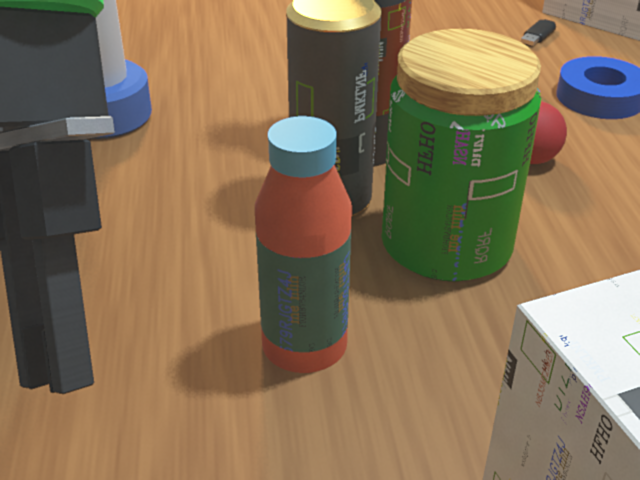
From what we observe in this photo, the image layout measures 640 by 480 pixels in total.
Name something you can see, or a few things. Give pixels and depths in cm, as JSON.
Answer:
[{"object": "bottle", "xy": [303, 248], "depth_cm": 38.3}, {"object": "USB stick", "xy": [538, 32], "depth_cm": 73.7}]

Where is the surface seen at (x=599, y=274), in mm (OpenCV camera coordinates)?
(164, 20, 495)

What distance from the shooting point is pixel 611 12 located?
747 millimetres

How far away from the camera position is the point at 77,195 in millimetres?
298

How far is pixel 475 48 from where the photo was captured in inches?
17.61

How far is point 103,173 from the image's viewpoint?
57.8cm

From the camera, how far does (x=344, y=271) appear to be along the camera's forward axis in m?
0.407

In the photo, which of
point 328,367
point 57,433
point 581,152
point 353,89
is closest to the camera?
point 57,433

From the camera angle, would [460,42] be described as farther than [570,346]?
Yes

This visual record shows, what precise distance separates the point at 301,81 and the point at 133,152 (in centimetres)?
17.3

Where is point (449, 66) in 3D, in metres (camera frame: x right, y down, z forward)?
(0.066, -0.088, 0.431)

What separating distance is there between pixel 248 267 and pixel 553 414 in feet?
0.928

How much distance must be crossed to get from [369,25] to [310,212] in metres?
0.138

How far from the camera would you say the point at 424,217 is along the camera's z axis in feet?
1.513

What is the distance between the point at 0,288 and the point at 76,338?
0.199 metres

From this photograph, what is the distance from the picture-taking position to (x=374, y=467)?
38.8cm

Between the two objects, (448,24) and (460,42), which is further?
(448,24)

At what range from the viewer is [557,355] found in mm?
232
